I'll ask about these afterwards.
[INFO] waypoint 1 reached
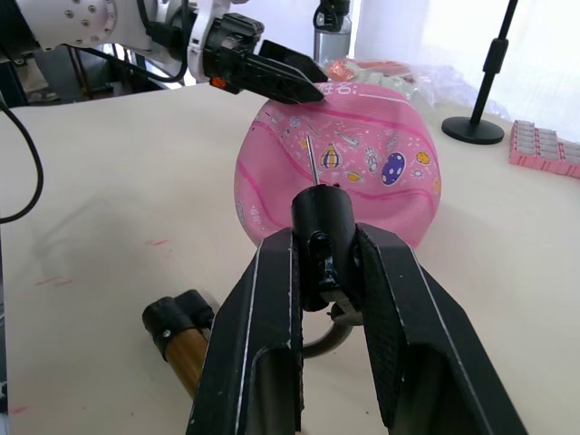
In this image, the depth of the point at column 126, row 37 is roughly 287 mm.
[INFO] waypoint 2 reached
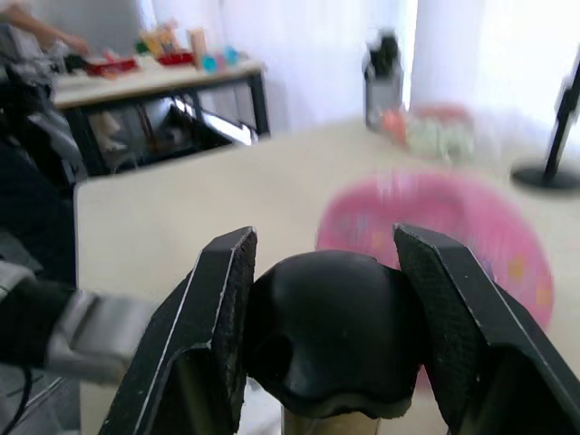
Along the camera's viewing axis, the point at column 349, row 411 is 65 mm out.
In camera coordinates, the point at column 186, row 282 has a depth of 68 mm.
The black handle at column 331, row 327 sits 69 mm from the camera.
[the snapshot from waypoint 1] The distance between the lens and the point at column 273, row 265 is 75 mm.
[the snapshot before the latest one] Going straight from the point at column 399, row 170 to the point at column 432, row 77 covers 454 mm.
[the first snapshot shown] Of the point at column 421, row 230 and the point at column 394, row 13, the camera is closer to the point at column 421, row 230.
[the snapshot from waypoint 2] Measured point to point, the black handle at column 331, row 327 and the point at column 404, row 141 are 651 mm apart.
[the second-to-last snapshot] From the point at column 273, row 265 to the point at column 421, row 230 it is 207 mm.
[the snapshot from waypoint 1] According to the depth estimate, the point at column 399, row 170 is 258 mm from the camera.
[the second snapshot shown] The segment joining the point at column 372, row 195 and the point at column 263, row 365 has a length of 241 mm.
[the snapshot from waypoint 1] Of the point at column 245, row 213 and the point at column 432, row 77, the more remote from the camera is the point at column 432, row 77.
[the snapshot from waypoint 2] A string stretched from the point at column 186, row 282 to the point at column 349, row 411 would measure 39 mm.
